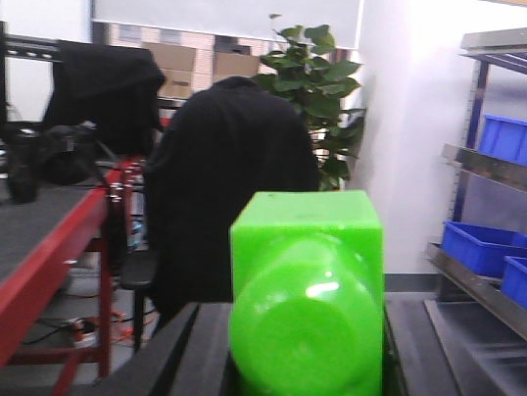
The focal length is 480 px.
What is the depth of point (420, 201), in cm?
266.8
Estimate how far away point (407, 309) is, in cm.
9.9
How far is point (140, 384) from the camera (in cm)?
7.7
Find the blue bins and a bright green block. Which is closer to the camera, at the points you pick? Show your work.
Blue bins: pixel (490, 248), depth ≈ 219.7 cm
Bright green block: pixel (306, 277), depth ≈ 8.2 cm
Compare the depths: 8.2 < 219.7
Answer: bright green block
